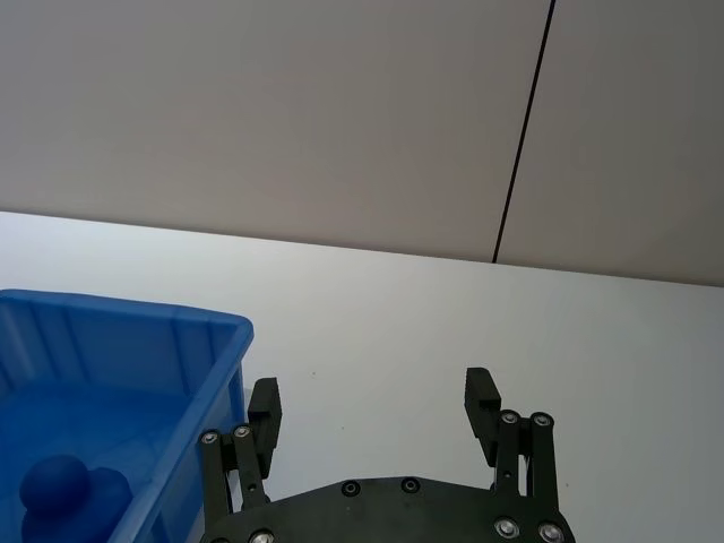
Query: At what distance from the camera does the point at (545, 35) appear? Measure in cm. Just the number.
Result: 41.1
Query: At what distance from the camera does the point at (190, 174) appear? Measure in cm. Just the number.
Result: 51.7
Query: At what distance from the camera does the point at (636, 95) appear? Measure in cm. Just the number.
Result: 42.0
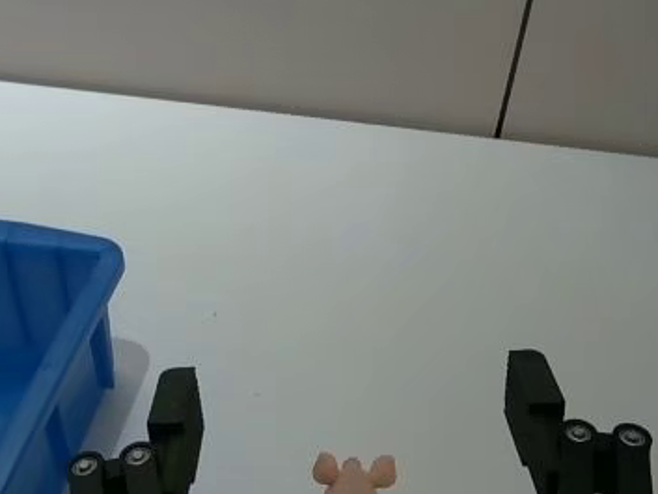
Query: At what distance from the camera does the point at (271, 194) appear? Measure in cm. Just the number.
Result: 48.0
Query: At what distance from the camera does the point at (515, 140) appear? Measure in cm. Just the number.
Result: 56.1
Query: At what distance from the camera does the point at (299, 0) appear? Measure in cm. Just the number.
Result: 50.9
